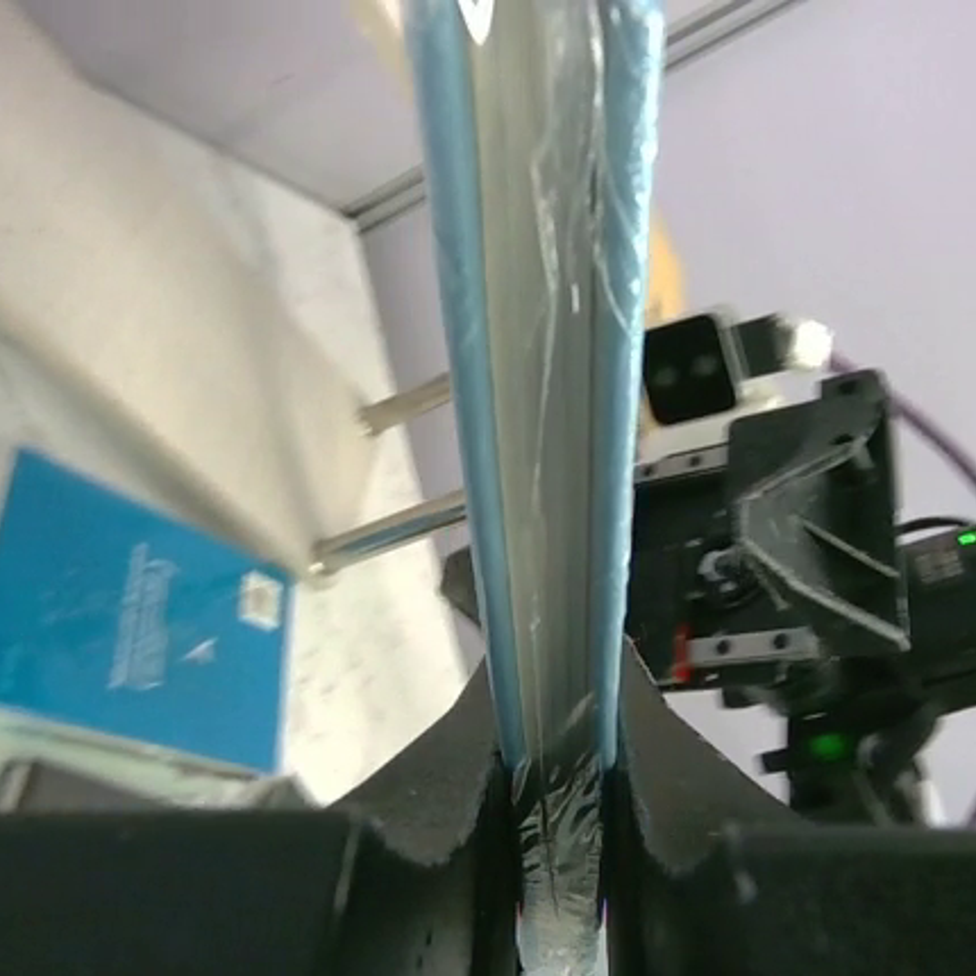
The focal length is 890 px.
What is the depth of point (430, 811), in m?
0.08
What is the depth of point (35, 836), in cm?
3.4
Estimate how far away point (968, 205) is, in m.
0.77
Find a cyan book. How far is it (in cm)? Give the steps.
Pixel: (107, 623)
Edge pixels: (100, 742), (158, 510)
Size in pixels = √((158 - 100)² + (742 - 510)²) = 239 px
Real size ≈ 14.9 cm
Distance = focal length × real size / size in pixels = 890 × 14.9 / 239 = 55.5 cm
